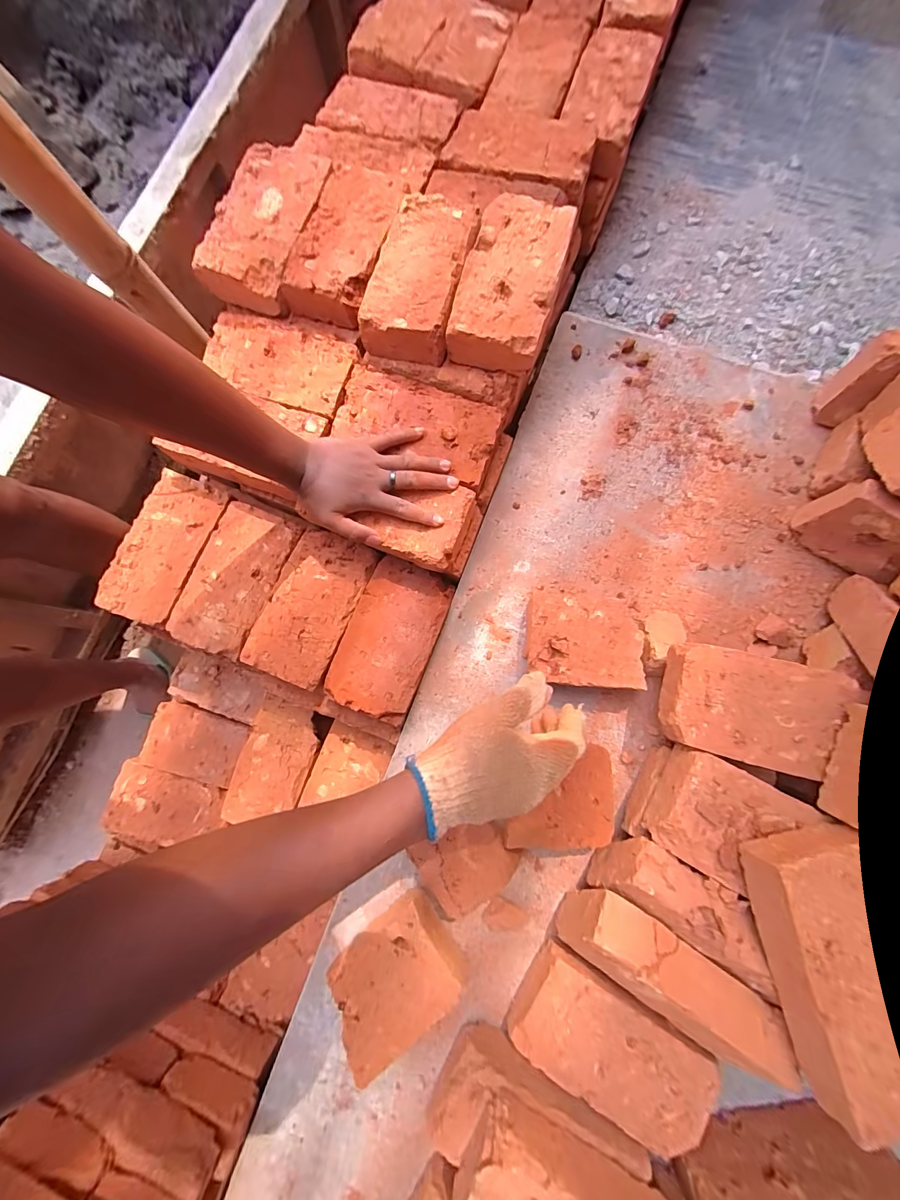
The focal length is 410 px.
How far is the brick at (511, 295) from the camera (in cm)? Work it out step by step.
Edges: (537, 200), (484, 370)
Actual size ~ 21.7 cm
Apparent size = sqrt((537 - 484)**2 + (370 - 200)**2) = 178 px
Distance = focal length * actual size / apparent size = 410 * 21.7 / 178 = 50.0 cm
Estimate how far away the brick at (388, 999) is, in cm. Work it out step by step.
Edges: (417, 887), (358, 1087)
Actual size ~ 23.5 cm
Apparent size = sqrt((417 - 358)**2 + (1087 - 887)**2) = 209 px
Distance = focal length * actual size / apparent size = 410 * 23.5 / 209 = 46.1 cm
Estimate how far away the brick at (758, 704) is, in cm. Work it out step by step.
Edges: (660, 687), (839, 728)
Actual size ~ 18.5 cm
Apparent size = sqrt((839 - 660)**2 + (728 - 687)**2) = 184 px
Distance = focal length * actual size / apparent size = 410 * 18.5 / 184 = 41.2 cm
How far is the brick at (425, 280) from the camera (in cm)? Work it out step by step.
Edges: (437, 195), (394, 360)
Actual size ~ 21.2 cm
Apparent size = sqrt((437 - 394)**2 + (360 - 195)**2) = 171 px
Distance = focal length * actual size / apparent size = 410 * 21.2 / 171 = 50.8 cm
